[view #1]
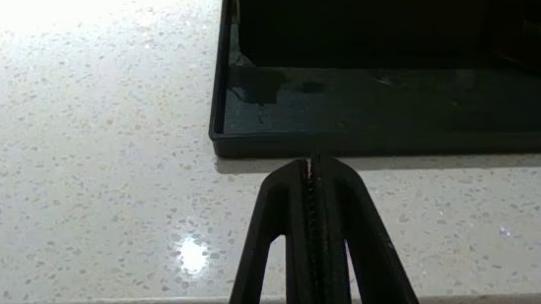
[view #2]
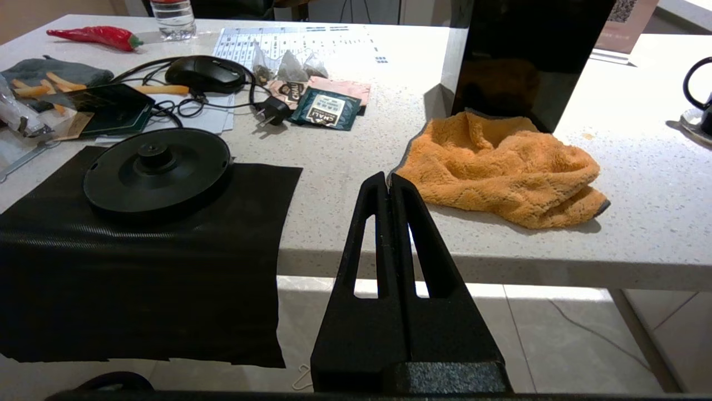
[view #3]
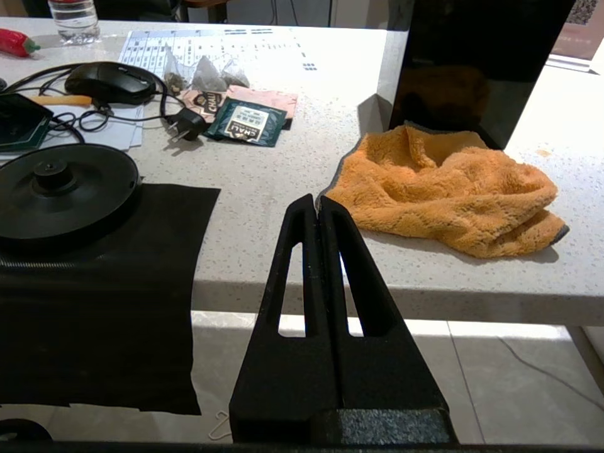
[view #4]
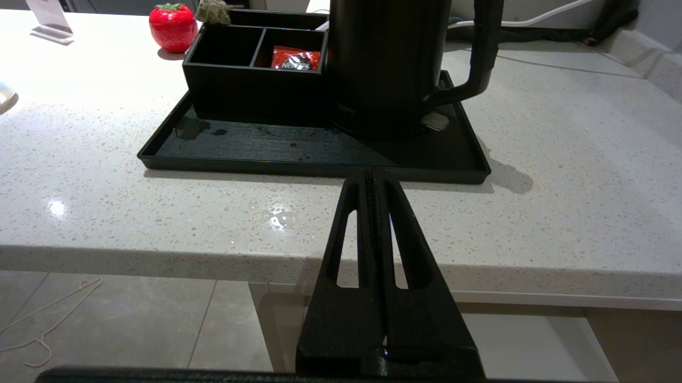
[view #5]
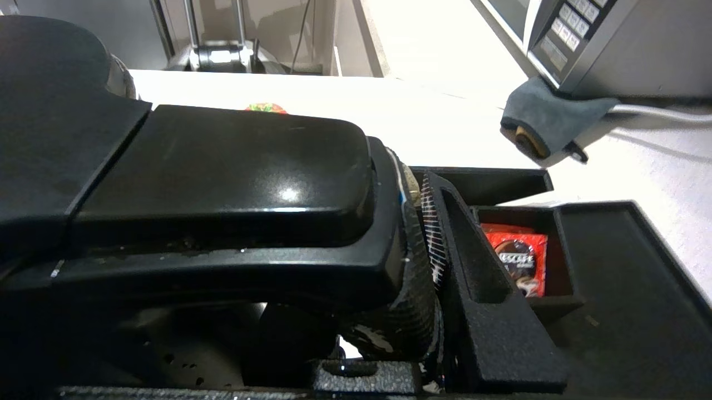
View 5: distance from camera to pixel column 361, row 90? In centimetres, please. 52.1 cm
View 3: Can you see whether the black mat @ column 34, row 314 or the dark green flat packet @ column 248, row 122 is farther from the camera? the dark green flat packet
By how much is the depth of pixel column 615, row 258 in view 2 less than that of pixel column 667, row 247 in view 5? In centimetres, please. 8.6 cm
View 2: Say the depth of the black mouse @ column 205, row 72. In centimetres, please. 49.9 cm
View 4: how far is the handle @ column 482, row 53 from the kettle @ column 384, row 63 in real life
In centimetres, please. 9.0 cm
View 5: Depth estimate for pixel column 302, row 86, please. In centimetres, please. 51.2 cm
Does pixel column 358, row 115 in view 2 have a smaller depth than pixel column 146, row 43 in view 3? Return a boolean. true
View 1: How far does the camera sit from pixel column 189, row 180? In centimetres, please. 33.6 cm
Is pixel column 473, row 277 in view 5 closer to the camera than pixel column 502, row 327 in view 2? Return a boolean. true
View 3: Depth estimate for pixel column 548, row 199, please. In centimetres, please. 34.4 cm
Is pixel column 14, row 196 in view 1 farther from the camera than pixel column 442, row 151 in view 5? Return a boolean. false
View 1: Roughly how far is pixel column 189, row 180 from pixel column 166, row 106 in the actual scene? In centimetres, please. 7.3 cm
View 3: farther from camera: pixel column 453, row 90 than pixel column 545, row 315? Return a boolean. true
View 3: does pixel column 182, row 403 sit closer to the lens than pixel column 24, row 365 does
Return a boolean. false
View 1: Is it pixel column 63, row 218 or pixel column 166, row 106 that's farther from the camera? pixel column 166, row 106
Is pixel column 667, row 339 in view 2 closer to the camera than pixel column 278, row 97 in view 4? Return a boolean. false
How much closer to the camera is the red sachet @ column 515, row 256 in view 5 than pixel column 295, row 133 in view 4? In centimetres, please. 7.9 cm
